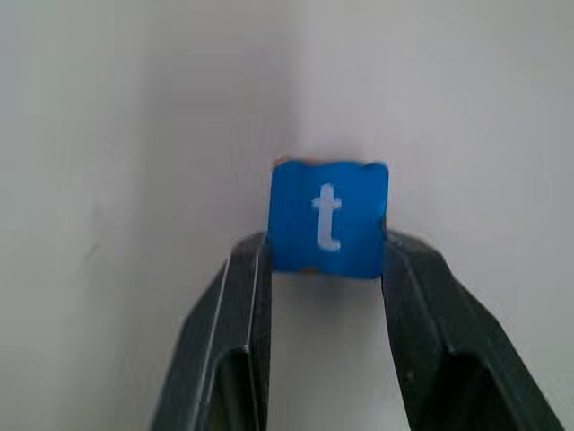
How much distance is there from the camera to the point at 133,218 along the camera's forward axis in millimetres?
112

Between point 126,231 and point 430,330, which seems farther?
point 126,231

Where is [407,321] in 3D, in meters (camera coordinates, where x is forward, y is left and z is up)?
(0.071, -0.025, -0.022)

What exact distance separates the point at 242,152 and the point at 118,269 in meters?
0.05

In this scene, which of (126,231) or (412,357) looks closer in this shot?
(412,357)

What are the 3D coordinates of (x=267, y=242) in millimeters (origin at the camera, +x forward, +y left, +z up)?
(93, 4, -7)

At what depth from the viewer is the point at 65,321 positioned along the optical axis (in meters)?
0.11

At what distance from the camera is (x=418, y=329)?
0.07 meters

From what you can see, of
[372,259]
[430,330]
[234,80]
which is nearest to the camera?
[430,330]

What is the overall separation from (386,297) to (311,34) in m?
0.09

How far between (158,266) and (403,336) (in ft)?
0.24

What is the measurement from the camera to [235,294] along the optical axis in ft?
0.22

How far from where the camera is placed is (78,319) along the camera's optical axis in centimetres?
10.8

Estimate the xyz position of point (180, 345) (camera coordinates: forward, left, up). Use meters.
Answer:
(0.061, 0.018, -0.023)

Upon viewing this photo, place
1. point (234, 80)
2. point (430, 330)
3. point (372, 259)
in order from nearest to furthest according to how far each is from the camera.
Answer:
point (430, 330), point (372, 259), point (234, 80)

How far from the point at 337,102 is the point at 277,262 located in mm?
57

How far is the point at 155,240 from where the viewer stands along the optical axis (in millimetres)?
111

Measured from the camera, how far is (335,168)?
0.316 feet

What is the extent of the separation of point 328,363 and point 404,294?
26mm

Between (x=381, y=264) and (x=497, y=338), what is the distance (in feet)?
0.11

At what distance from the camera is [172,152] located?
11.5cm

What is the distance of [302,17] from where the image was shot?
0.12 m

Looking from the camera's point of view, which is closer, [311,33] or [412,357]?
[412,357]
